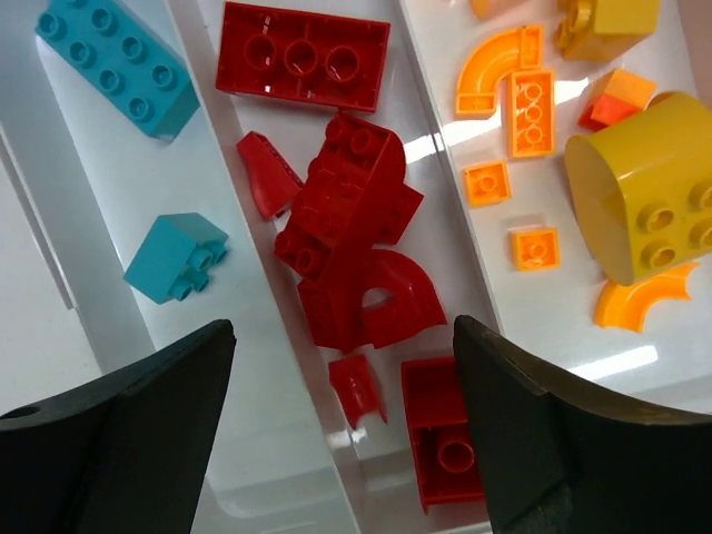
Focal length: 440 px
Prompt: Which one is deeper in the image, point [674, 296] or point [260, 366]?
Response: Point [260, 366].

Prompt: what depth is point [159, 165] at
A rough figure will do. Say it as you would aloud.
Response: Twenty centimetres.

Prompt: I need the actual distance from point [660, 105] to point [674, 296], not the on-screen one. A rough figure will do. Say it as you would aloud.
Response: Eight centimetres.

